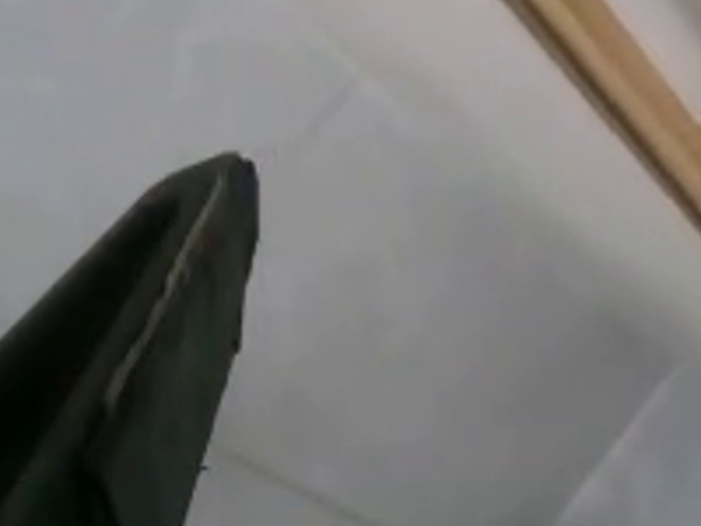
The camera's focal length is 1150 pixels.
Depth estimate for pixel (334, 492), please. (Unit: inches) I'd estimate 29.2 inches.
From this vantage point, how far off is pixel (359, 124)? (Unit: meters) 0.630 meters from the camera.
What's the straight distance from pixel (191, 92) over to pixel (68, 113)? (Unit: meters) Somewhere around 0.056 meters.
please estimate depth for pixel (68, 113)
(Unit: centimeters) That's 55.7 centimeters.
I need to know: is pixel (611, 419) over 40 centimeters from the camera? Yes
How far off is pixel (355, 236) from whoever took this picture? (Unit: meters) The depth is 0.661 meters.
